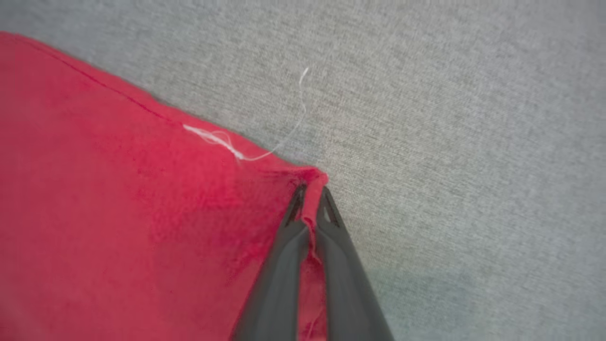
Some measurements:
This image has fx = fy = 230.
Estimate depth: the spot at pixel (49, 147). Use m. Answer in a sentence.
The range from the camera to the spot at pixel (49, 147) is 0.094 metres.
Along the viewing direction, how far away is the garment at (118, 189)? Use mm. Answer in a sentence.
From where the picture was taken, the garment at (118, 189) is about 96 millimetres away.
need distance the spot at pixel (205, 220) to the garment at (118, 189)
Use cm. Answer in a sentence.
The actual distance between the spot at pixel (205, 220) and the garment at (118, 189) is close to 3.9 centimetres.
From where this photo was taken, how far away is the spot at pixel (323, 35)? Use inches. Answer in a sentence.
The spot at pixel (323, 35) sits 3.9 inches from the camera.
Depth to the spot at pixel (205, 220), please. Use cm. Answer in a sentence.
The estimated depth of the spot at pixel (205, 220) from the camera is 9.8 centimetres.
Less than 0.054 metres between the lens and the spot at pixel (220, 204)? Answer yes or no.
No.
